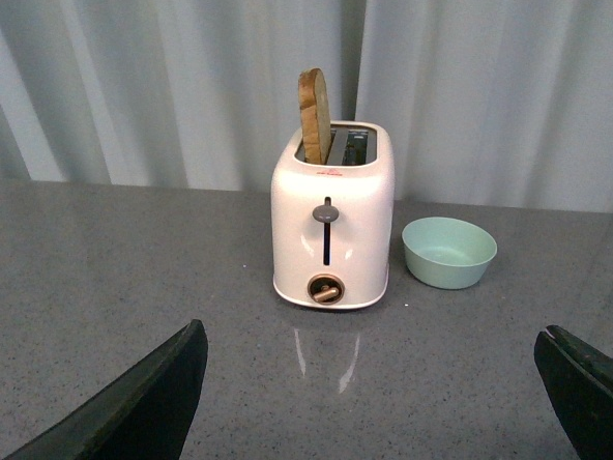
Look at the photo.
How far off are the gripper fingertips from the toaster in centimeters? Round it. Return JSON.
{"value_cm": 28}
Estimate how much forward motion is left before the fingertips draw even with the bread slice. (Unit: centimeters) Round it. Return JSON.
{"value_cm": 37}
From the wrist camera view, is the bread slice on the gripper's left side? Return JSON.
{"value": true}
